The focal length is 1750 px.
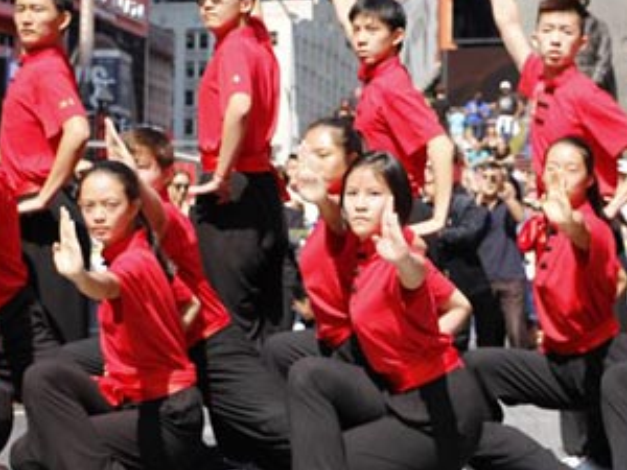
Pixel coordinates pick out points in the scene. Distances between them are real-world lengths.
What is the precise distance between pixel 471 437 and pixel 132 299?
1430mm

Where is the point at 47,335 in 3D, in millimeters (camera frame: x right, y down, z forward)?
(-1132, 426, 7523)

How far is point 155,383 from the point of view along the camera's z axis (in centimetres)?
688

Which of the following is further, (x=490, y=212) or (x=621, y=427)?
(x=490, y=212)

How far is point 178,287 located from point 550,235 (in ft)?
5.15

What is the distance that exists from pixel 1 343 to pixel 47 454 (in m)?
0.76

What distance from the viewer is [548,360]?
7234 millimetres

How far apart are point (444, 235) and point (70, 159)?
3.71 meters

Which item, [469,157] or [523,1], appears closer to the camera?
[469,157]

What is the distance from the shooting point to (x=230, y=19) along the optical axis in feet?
25.5

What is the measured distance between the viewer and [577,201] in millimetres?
7182

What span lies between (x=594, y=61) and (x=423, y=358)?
2.53 m

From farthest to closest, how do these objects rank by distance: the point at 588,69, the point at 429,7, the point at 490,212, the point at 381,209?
1. the point at 429,7
2. the point at 490,212
3. the point at 588,69
4. the point at 381,209

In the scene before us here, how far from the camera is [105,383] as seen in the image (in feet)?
22.8

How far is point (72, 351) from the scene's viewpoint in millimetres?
7278

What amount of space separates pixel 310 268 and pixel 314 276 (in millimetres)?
38

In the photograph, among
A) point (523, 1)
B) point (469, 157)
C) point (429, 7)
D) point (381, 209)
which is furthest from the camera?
point (429, 7)

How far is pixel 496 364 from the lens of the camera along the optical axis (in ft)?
23.6

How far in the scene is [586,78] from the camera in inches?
310

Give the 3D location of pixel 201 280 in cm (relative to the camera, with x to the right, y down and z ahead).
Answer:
(-46, 19, 728)

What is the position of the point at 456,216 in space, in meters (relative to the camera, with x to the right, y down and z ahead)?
(0.93, -0.12, 11.30)

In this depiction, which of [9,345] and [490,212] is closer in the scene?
[9,345]

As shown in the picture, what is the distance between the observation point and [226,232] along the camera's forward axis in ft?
24.9
